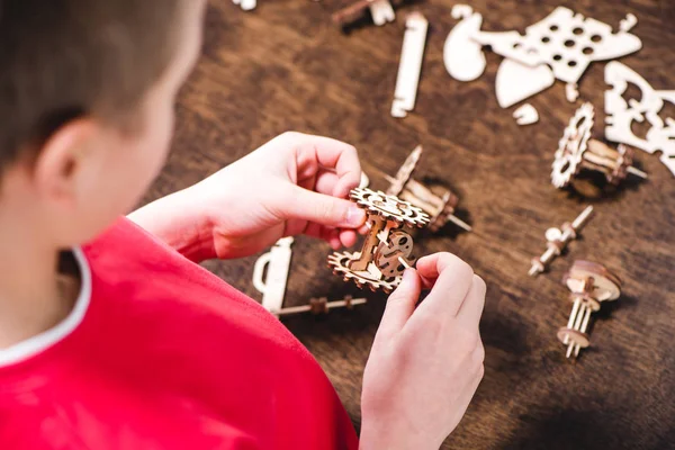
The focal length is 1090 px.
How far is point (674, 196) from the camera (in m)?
0.698
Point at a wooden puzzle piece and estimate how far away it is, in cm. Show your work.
Pixel: (410, 64)
Edge pixels: (401, 116), (419, 12)
Apparent size = sqrt((419 - 401)**2 + (116 - 12)**2) = 106 px
Actual size ~ 7.3 cm
Depth = focal length * actual size / apparent size = 1090 * 7.3 / 106 = 75.1 cm
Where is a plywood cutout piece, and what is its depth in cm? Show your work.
Pixel: (561, 43)
Edge pixels: (476, 41), (640, 43)
Apparent size = sqrt((640 - 476)**2 + (43 - 41)**2) = 164 px
Actual size ~ 11.4 cm
Depth = focal length * actual size / apparent size = 1090 * 11.4 / 164 = 75.8 cm
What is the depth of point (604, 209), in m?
0.697
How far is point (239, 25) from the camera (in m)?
0.777
